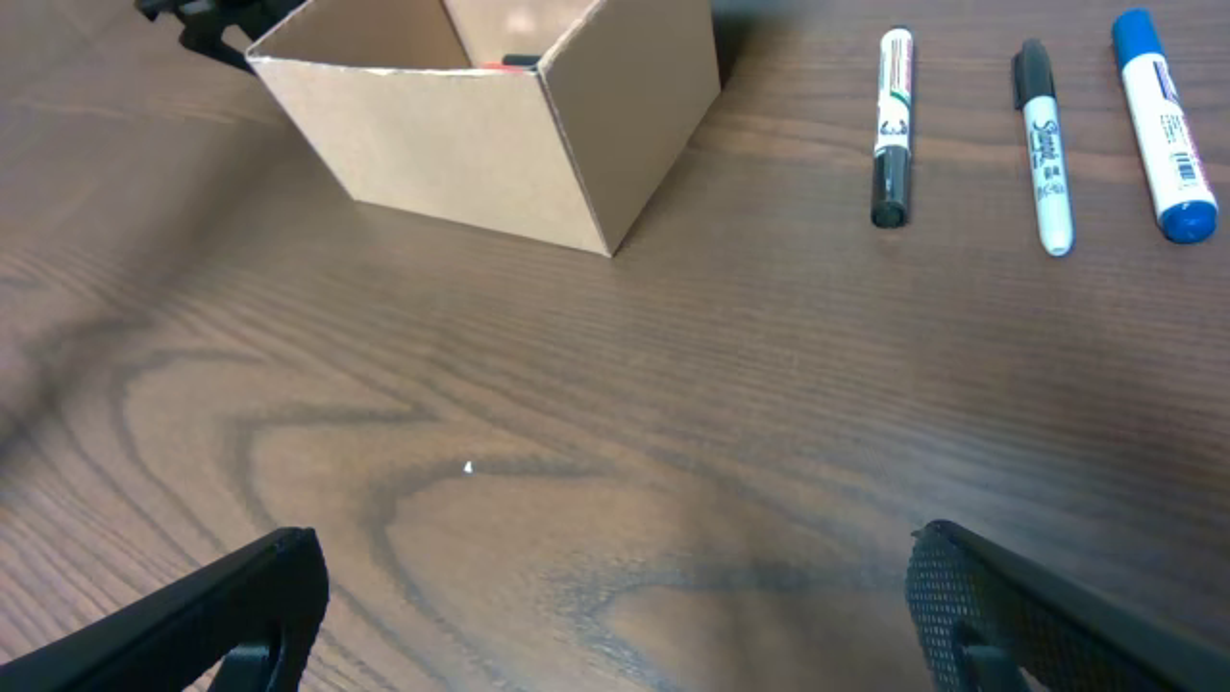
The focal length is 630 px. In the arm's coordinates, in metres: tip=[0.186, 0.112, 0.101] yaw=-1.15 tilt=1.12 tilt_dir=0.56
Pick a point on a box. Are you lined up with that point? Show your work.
Box: pixel (527, 152)
Going straight down, the gripper lands: below the picture
Error right in the picture ≈ -0.050 m
Error up in the picture ≈ 0.191 m
Picture right, in the arm's axes = (cos(yaw), sin(yaw)) = (cos(-1.15), sin(-1.15)) = (0.408, -0.913)
Picture up, in the arm's axes = (-sin(yaw), cos(yaw)) = (0.913, 0.408)
Move = error right × picture right + error up × picture up = -0.050 × (0.408, -0.913) + 0.191 × (0.913, 0.408) = (0.154, 0.124) m
New position = tip + move = (0.186, 0.112) + (0.154, 0.124) = (0.340, 0.236) m
Length of the move = √(0.154² + 0.124²) = 0.198 m
Lined up (within 0.02 m)? 0.198 ≥ 0.02, so no
